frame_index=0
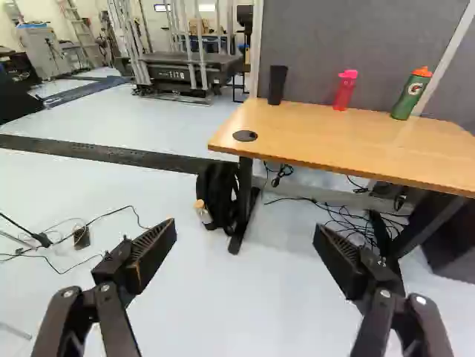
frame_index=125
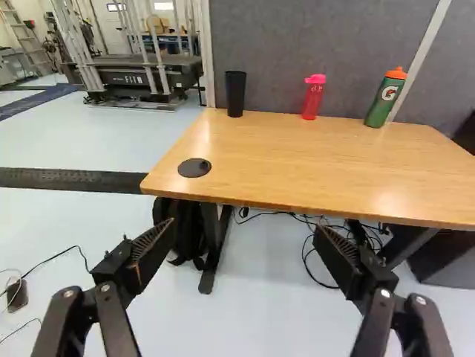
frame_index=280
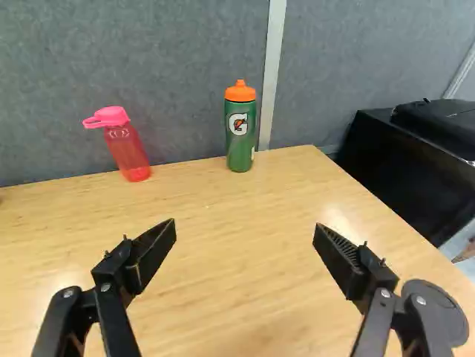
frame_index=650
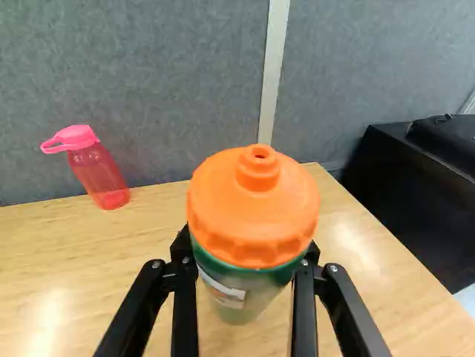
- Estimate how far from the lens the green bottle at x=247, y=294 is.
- 10.0 cm
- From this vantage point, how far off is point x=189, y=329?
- 8.3 cm
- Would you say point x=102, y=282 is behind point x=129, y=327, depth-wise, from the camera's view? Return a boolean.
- true
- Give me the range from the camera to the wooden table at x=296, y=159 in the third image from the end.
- 54.9 cm
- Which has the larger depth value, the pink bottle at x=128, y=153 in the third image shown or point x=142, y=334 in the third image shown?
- the pink bottle at x=128, y=153 in the third image shown
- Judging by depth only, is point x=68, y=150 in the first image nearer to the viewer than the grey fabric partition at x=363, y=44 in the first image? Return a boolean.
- false
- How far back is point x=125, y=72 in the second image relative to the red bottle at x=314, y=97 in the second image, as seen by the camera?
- 166.0 cm
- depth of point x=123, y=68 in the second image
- 234.7 cm
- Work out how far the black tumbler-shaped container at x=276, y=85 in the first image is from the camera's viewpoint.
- 84.4 cm
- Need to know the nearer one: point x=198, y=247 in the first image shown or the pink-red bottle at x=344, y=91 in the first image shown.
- the pink-red bottle at x=344, y=91 in the first image shown
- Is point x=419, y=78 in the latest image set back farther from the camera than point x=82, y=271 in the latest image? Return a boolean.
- true
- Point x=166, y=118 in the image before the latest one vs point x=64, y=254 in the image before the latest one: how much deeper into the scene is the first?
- 17.5 cm
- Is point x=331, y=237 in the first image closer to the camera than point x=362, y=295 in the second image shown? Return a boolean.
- false
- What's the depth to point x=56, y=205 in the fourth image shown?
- 38.9 cm
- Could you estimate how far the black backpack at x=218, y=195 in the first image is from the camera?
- 95.8 cm
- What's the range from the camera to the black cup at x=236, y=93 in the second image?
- 70.2 cm
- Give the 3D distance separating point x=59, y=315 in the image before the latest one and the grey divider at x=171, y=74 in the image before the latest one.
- 47.4 cm
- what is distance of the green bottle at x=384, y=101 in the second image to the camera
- 66.8 cm
